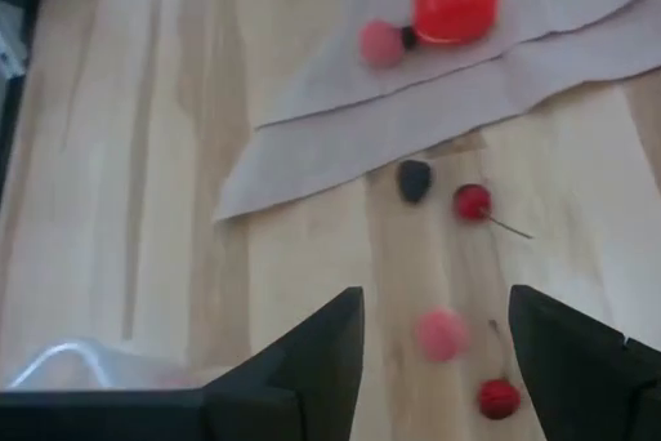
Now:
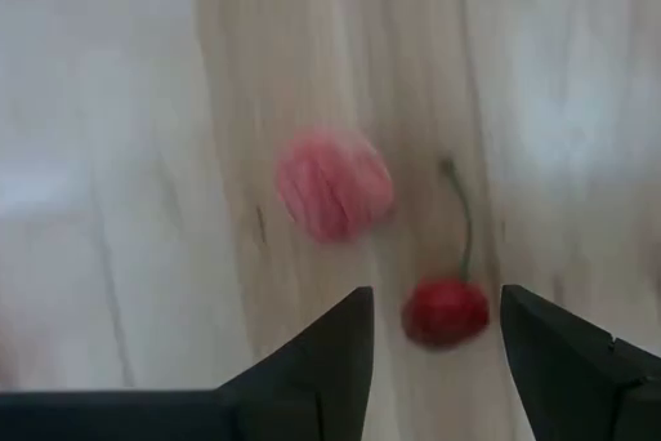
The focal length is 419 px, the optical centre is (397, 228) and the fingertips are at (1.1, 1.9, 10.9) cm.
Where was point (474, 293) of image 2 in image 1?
[511, 388]
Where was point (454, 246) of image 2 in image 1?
[497, 362]
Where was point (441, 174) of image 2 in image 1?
[489, 326]
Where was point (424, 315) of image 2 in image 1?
[486, 396]
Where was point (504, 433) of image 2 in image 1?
out of view
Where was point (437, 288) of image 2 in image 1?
[491, 385]
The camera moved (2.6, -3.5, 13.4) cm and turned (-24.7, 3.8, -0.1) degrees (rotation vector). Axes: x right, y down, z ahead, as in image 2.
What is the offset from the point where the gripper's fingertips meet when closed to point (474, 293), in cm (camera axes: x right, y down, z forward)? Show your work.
Match in image 1: (511, 388)
Lens distortion: small
With the camera's turn undone = (511, 388) rotated by (24.7, -3.8, 0.1) degrees = (475, 199)
Shift in y = 199 - 293 = -94 px
Pixels from centre = 199 - 228 = -29 px
Depth = (focal length * move down - pixels from centre * move ahead) / shift = (419 * (-3.5) - (-29) * 13.4) / (-94) = (-1466.5 - (-388.6)) / (-94) = -1077.9 / (-94) = 11.5 cm
Right of the camera = (x - centre x) * depth / focal length = (474 - 397) * 11.5 / 419 = 2.1 cm
Down from the camera = (y - centre y) * depth / focal length = (293 - 228) * 11.5 / 419 = 1.8 cm
Offset = (right, down, depth) - fingertips = (2.1, 1.8, 11.5) - (1.1, 1.9, 10.9) = (1.0, -0.1, 0.6) cm
Would the fingertips close on that exact spot? maybe
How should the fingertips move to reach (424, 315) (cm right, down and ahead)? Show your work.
Match in image 1: (486, 396)
Lens distortion: small
With the camera's turn undone = (486, 396) rotated by (24.7, -3.8, 0.1) degrees = (452, 206)
Shift in y = 206 - 315 = -109 px
Pixels from centre = 206 - 228 = -22 px
Depth = (focal length * move down - pixels from centre * move ahead) / shift = (419 * (-3.5) - (-22) * 13.4) / (-109) = (-1466.5 - (-294.8)) / (-109) = -1171.7 / (-109) = 10.7 cm
Right of the camera = (x - centre x) * depth / focal length = (424 - 397) * 10.7 / 419 = 0.7 cm
Down from the camera = (y - centre y) * depth / focal length = (315 - 228) * 10.7 / 419 = 2.2 cm
Offset = (right, down, depth) - fingertips = (0.7, 2.2, 10.7) - (1.1, 1.9, 10.9) = (-0.4, 0.3, -0.2) cm
Would the fingertips close on that exact spot? yes
